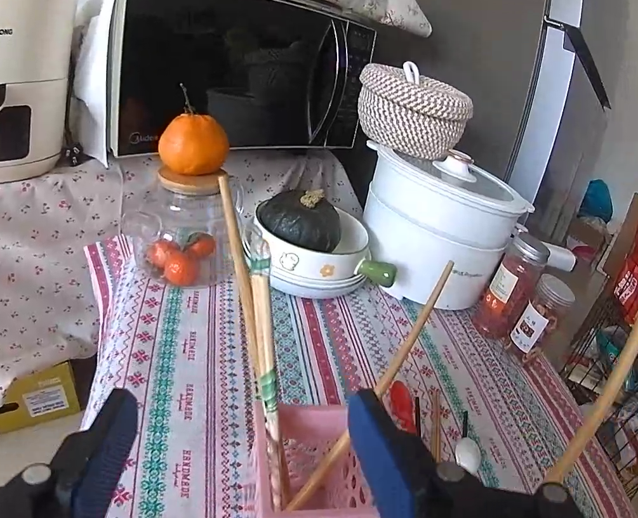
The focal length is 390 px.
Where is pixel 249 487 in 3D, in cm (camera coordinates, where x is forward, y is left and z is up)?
(25.3, 4.6, -17.0)

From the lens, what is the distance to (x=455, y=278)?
492 mm

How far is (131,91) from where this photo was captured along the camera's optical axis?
16.04 inches

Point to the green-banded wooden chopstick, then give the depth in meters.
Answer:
[266, 362], 0.186 meters

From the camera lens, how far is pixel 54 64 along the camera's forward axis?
38.1 centimetres

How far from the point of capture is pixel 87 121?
0.451m

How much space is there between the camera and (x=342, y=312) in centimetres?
47.6

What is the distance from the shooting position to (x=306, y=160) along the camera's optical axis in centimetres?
71.9

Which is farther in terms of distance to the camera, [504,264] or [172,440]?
[504,264]

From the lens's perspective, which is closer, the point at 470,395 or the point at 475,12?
the point at 470,395

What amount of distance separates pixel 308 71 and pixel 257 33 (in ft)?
0.406

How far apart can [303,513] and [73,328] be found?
1.777ft

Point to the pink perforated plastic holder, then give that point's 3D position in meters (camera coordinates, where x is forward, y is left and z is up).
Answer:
(316,517), at (0.159, -0.004, -0.123)

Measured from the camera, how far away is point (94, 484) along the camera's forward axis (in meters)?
0.064

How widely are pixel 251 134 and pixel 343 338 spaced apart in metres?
0.342

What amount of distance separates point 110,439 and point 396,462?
0.070 meters

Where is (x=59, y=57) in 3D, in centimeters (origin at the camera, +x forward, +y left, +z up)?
(38.6, 32.4, 28.5)

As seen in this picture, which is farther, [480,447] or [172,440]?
[480,447]

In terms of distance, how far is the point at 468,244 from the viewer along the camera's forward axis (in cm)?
46.5
